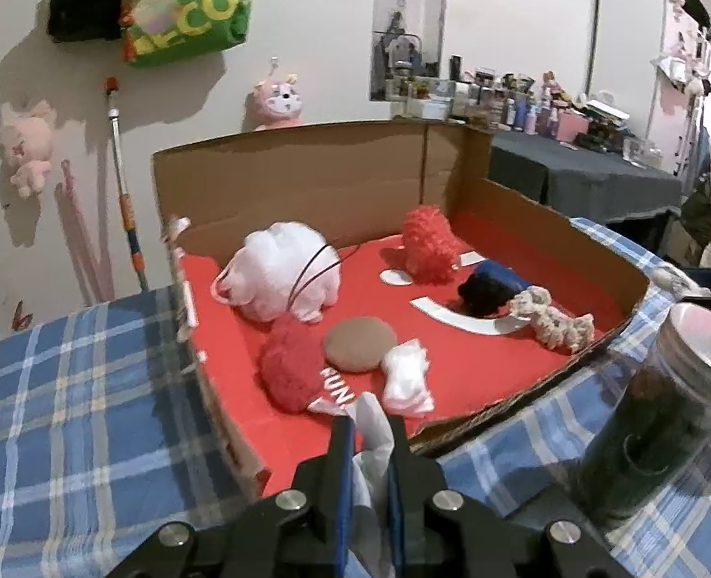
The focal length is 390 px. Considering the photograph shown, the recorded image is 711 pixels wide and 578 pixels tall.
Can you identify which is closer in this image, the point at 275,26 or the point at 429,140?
the point at 429,140

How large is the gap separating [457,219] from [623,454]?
0.376m

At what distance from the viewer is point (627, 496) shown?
142mm

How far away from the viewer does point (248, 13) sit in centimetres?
77.0

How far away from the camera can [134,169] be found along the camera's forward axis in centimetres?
96.2

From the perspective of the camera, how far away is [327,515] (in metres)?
0.071

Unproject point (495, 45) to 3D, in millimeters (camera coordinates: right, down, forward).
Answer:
(562, -1030, 1281)

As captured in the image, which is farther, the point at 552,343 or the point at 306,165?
the point at 306,165

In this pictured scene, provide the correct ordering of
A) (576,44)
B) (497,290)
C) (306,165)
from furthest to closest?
(576,44) > (306,165) > (497,290)

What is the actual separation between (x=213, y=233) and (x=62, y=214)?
3.115 ft

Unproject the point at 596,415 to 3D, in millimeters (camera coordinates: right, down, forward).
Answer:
(177, 88, 229)

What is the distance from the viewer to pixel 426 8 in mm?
1093

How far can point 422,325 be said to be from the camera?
1.015 feet

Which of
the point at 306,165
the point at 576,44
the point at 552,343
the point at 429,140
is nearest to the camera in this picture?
the point at 552,343

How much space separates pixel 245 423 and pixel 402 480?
5.28 inches

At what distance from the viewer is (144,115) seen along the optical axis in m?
0.900

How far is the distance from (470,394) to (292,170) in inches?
9.93

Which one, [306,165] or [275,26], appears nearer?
[306,165]

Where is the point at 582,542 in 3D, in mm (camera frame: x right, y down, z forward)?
(46, 50, 55)

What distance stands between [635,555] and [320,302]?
288 millimetres

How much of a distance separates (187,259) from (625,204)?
4.256ft

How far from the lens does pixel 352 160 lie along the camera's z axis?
0.375 metres

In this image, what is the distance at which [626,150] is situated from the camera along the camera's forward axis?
1261 millimetres
